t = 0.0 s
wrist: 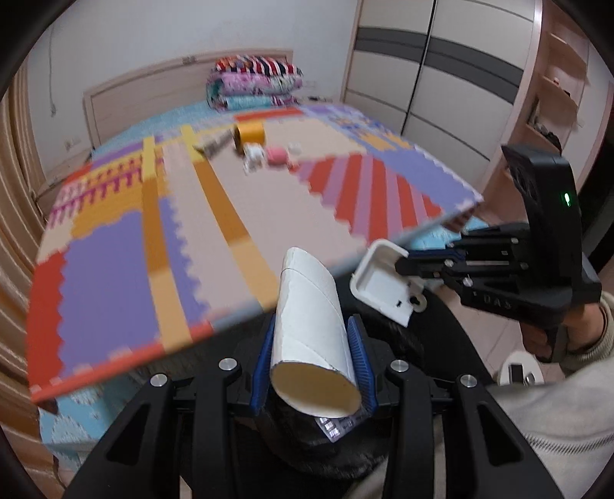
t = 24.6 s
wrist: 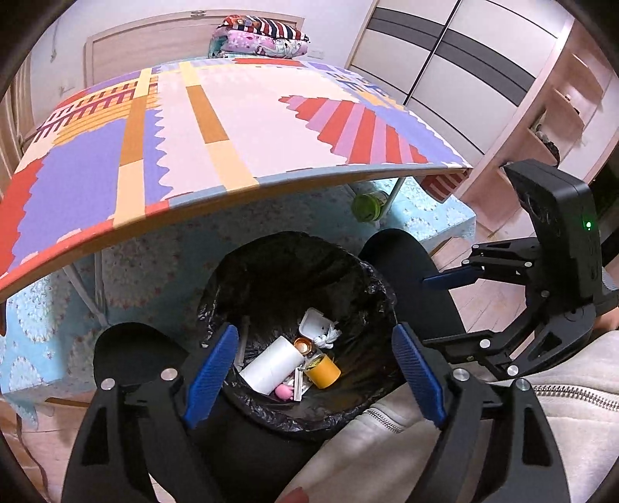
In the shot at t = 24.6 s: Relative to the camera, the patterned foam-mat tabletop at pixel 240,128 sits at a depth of 216 millimeters.
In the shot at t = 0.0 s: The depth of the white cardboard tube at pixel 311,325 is 97 millimeters.
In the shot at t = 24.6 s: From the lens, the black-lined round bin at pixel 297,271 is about 364 millimeters away.
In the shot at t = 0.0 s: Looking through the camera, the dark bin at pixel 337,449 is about 291 millimeters away.
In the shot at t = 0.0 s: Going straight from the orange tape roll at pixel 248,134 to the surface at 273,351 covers 336 millimeters.
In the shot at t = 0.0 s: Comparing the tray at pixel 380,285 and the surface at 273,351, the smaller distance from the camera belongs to the surface at 273,351.
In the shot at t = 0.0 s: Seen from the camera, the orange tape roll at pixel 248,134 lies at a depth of 315 millimeters.
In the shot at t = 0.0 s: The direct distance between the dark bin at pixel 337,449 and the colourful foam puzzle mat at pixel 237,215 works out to 379 millimeters.
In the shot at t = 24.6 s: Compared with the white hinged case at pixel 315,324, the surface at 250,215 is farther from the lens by 62 millimeters.
